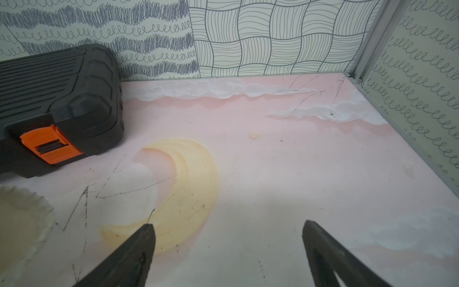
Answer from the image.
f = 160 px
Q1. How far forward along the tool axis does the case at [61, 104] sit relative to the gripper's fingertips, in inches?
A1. 5.2in

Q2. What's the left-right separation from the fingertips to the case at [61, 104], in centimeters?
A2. 20.8cm to the left

